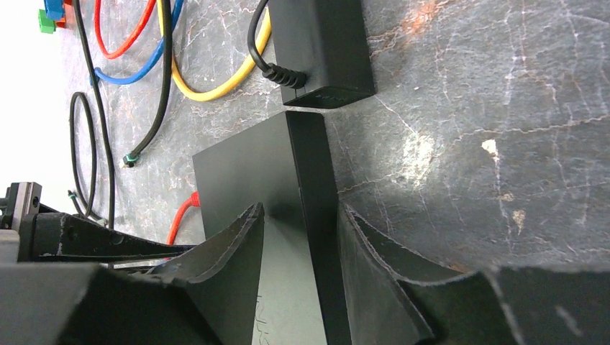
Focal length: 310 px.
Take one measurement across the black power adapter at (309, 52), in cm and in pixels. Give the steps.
True size ≈ 3.9 cm
Endpoints: (276, 58), (366, 44)
Size in pixels = sqrt((366 - 276)^2 + (58 - 44)^2) = 91 px
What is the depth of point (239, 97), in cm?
20.7
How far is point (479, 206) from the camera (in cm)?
11.0
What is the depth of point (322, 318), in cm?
13.6
